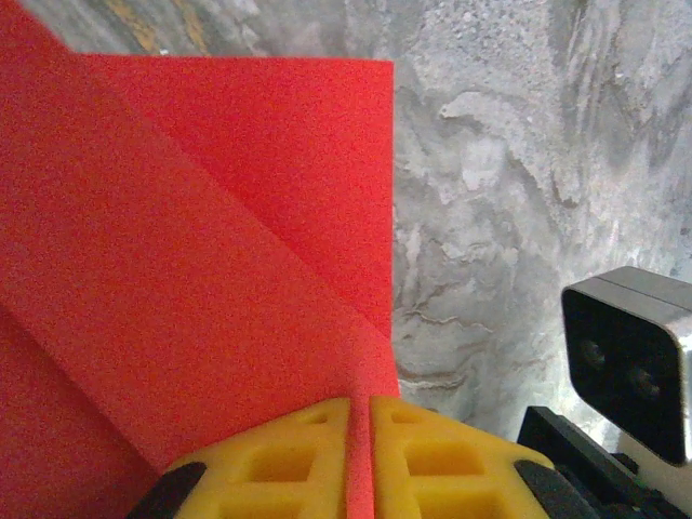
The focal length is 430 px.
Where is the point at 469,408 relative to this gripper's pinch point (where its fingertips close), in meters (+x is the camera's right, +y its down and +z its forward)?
(0.042, 0.019, 0.061)

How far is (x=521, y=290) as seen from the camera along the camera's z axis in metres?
0.165

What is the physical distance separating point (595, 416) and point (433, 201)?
0.312 metres

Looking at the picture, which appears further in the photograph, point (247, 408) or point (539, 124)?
point (539, 124)

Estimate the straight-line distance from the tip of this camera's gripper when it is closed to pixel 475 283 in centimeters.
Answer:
6.3

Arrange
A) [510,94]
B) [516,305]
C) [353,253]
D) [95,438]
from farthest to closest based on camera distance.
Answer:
[516,305] → [510,94] → [353,253] → [95,438]

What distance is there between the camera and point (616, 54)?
0.610 feet

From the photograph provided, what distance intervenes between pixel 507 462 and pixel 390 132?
0.061 metres

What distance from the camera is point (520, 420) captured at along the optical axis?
199mm

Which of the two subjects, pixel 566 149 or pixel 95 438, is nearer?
pixel 95 438

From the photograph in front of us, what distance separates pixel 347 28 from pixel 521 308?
13.0 cm

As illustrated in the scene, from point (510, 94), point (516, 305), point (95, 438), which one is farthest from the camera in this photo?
point (516, 305)

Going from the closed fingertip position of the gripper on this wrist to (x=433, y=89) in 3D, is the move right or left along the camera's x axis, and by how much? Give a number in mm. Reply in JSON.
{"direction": "right", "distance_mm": 18}

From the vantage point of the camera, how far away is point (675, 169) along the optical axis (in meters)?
0.351

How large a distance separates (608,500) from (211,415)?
0.427ft

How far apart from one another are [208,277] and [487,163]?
9.4 centimetres

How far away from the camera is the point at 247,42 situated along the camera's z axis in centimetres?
6.5

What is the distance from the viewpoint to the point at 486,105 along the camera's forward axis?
11.7 centimetres

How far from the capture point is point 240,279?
63mm

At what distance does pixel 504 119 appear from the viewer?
4.99 inches

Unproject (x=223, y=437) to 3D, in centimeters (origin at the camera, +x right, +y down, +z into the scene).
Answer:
(-2.1, 2.9, 6.8)

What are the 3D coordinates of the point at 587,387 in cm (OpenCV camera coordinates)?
(7.8, 4.2, 13.8)

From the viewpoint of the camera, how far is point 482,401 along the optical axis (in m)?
0.162

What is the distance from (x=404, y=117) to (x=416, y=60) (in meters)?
0.013

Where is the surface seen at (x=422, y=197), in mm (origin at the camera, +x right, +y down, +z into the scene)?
(18, -16, 105)

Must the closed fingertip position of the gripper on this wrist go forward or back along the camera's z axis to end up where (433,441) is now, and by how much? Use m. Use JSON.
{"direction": "back", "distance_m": 0.023}

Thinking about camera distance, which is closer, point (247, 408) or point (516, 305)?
point (247, 408)
